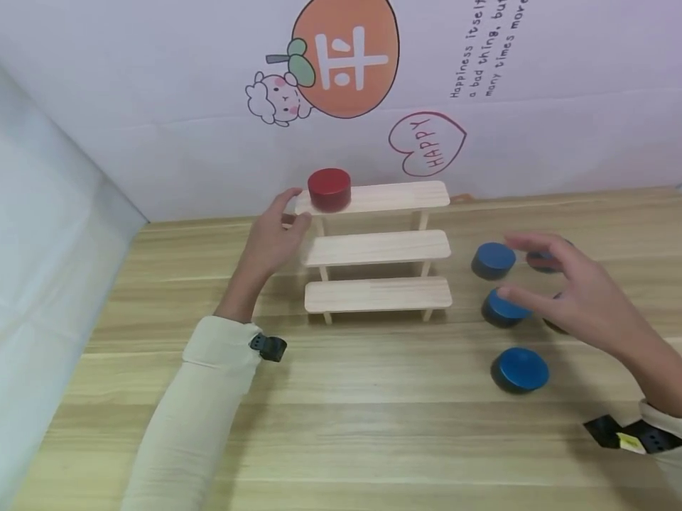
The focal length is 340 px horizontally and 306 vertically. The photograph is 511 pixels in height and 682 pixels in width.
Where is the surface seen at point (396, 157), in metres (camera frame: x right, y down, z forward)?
(0.086, -0.171, 0.538)

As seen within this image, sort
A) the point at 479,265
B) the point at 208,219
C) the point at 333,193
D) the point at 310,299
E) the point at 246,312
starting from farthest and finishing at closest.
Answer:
the point at 208,219 → the point at 479,265 → the point at 310,299 → the point at 333,193 → the point at 246,312

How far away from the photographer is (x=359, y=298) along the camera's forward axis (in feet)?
1.529

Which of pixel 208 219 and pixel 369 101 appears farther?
pixel 208 219

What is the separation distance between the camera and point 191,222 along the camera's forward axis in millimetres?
641

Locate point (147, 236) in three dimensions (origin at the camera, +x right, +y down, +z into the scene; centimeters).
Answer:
(-37.6, -4.2, 63.0)

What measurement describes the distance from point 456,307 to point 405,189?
0.208m

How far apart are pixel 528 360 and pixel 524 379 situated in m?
0.026

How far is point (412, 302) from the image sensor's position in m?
0.460

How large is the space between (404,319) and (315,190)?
24.6 cm

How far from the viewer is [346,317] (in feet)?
1.670

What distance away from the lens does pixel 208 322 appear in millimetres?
350

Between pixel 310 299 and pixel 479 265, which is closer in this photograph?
pixel 310 299

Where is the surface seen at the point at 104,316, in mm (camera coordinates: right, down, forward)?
(-395, 113, 538)

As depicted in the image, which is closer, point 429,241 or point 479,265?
point 429,241

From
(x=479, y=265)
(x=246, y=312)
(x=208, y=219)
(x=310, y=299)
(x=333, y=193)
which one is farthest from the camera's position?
(x=208, y=219)

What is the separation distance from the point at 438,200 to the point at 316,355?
0.287 meters

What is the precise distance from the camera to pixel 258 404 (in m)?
0.441

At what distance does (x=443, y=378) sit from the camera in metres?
0.454

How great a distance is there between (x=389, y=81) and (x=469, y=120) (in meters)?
0.224

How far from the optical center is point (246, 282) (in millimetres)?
365

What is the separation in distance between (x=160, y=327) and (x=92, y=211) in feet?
0.810

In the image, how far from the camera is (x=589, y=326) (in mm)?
304
